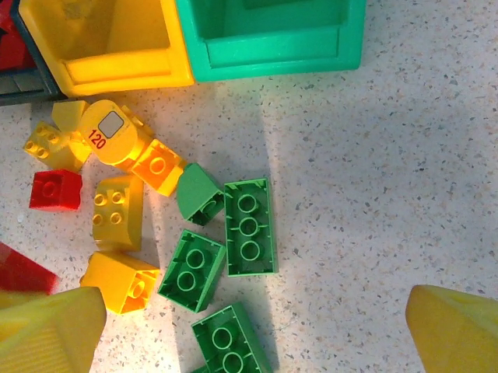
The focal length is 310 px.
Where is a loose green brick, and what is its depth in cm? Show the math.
Pixel: (250, 226)
Edge pixels: (245, 180), (253, 274)
Size in pixels = √((253 - 245)² + (274 - 180)²) = 94 px
Real size ≈ 6.4 cm
Distance from the camera = focal length × real size / size in pixels = 310 × 6.4 / 94 = 21.1 cm
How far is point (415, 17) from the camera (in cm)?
23.4
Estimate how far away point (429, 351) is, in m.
0.08
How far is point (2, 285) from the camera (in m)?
0.17
